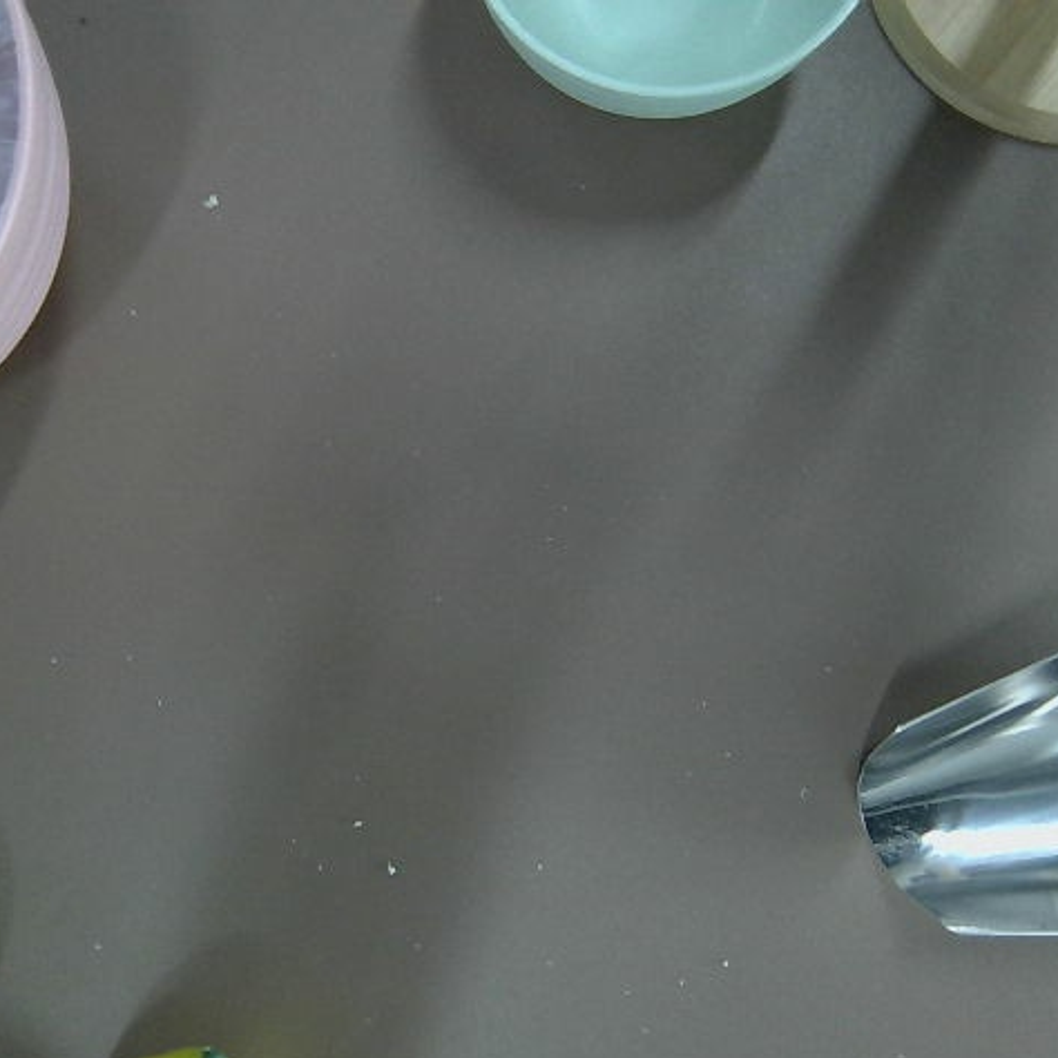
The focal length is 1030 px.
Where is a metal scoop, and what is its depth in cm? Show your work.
Location: (1047, 780)
Opposite edges: (1024, 668), (1024, 936)
Size in the image = 936 - 668 = 268 px
Physical size ≈ 8.6 cm
Distance = focal length * physical size / size in the image = 1030 * 8.6 / 268 = 33.1 cm
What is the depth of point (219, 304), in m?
0.373
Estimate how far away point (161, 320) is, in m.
0.374
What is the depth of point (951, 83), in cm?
35.9
